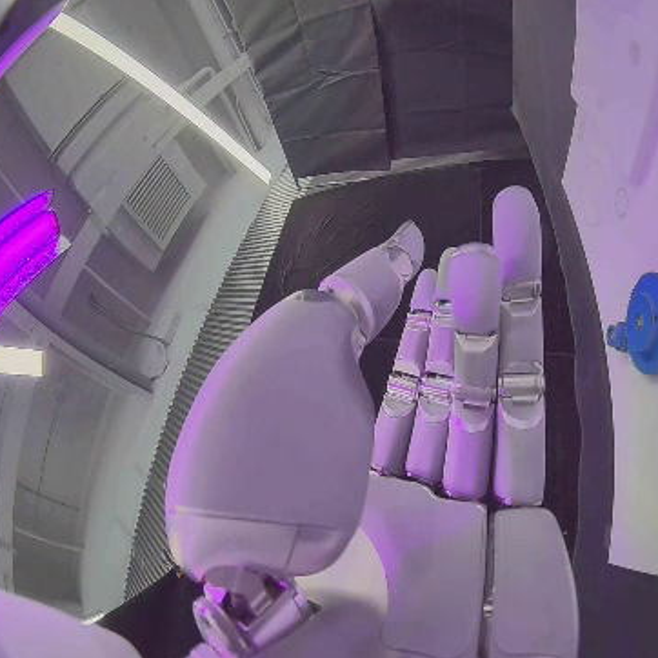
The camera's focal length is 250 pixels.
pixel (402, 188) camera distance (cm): 110
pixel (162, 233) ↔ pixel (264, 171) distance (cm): 91
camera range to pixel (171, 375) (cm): 142
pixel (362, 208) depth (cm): 118
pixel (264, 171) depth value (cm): 184
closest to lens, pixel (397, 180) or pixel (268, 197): pixel (397, 180)
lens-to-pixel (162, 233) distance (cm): 170
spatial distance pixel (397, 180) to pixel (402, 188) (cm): 7
